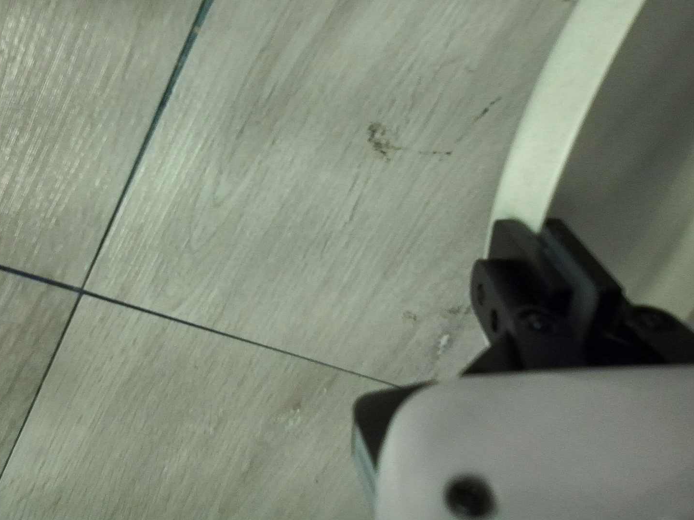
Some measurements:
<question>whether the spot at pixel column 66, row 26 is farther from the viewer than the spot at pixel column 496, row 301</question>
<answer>yes</answer>
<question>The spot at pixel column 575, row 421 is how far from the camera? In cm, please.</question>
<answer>7.9</answer>
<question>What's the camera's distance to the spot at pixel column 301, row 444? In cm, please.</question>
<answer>34.1</answer>
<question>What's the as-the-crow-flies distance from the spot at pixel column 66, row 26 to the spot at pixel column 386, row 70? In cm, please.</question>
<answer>13.9</answer>
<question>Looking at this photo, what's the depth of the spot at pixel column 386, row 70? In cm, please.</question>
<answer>25.0</answer>
